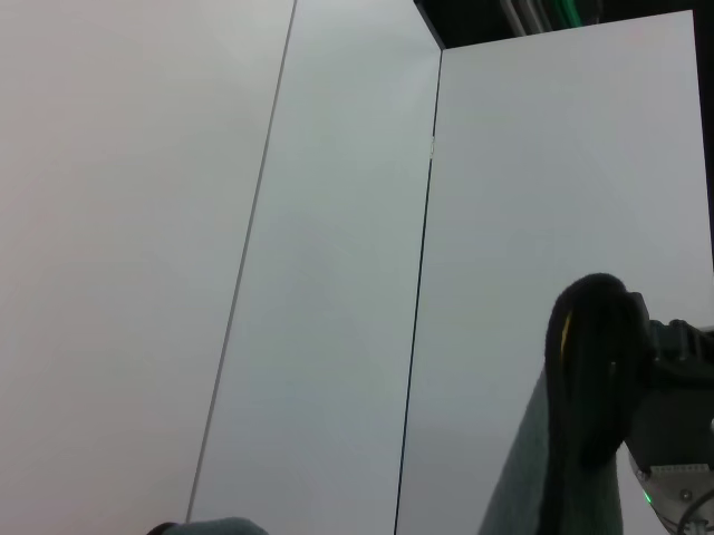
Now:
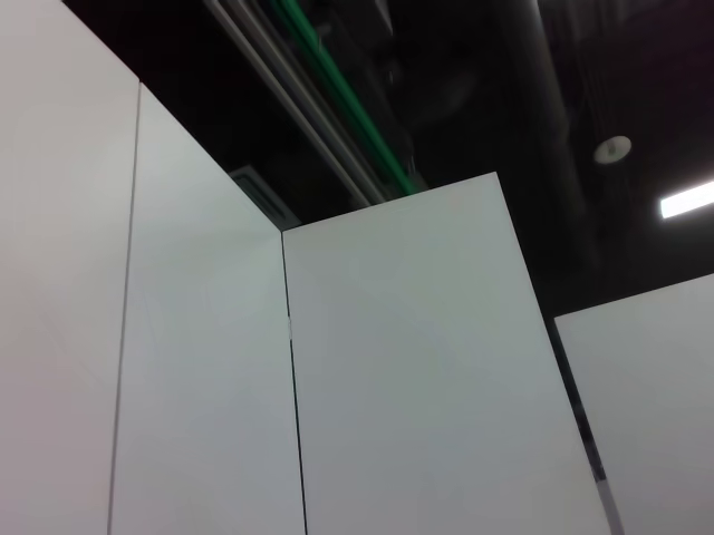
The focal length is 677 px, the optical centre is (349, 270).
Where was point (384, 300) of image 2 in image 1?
[535, 132]
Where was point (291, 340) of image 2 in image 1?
[431, 159]
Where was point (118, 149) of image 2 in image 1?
out of view
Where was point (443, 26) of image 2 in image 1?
out of view
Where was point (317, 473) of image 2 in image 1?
[433, 285]
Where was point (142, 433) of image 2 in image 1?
[280, 190]
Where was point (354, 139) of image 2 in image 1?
out of view
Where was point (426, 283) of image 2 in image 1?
[585, 121]
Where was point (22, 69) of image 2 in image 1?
out of view
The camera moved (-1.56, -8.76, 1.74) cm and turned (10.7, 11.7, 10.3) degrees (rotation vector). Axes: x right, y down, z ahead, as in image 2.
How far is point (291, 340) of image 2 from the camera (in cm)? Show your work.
Match in image 1: (431, 159)
Lens distortion: small
Corrected for the turn = (431, 159) rotated by (-10.7, -11.7, -10.3) degrees = (283, 286)
Disparity in y = 286 - 340 = -54 px
Pixels from centre = 286 - 270 = 16 px
Depth = (focal length · move down - pixels from centre · move ahead) / disparity = (677 · (-8.76) - 16 · 1.74) / (-54) = (-5930.52 - 27.84) / (-54) = -5958.36 / (-54) = 110.3 cm
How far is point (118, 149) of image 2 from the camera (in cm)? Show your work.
Match in image 1: out of view, so can't triangulate
Depth ≈ 77.8 cm
